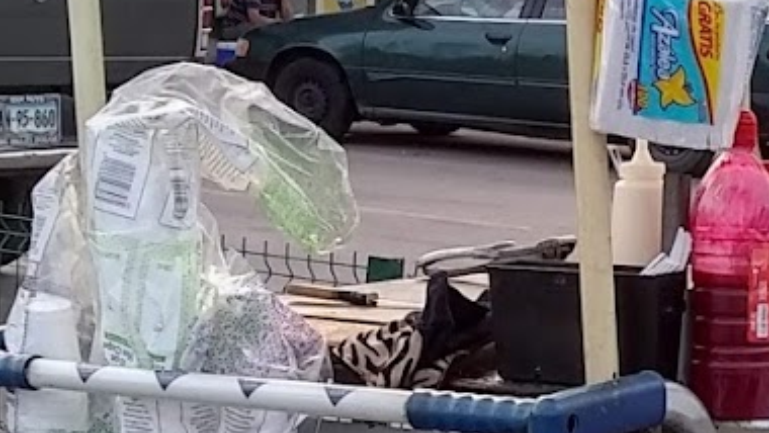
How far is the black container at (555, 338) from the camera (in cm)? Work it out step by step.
Opposite edges: (490, 323), (682, 323)
Real size ≈ 23.4 cm
Size in the image = 682 - 490 = 192 px
Focal length ≈ 2330 px
Distance from the camera = focal length · real size / size in the image = 2330 · 23.4 / 192 = 284.0 cm
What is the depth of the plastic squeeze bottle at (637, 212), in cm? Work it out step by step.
Opposite edges: (643, 139), (640, 269)
Real size ≈ 18.1 cm
Size in the image = √((643 - 640)² + (269 - 139)²) = 130 px
Distance from the camera = focal length · real size / size in the image = 2330 · 18.1 / 130 = 324.4 cm
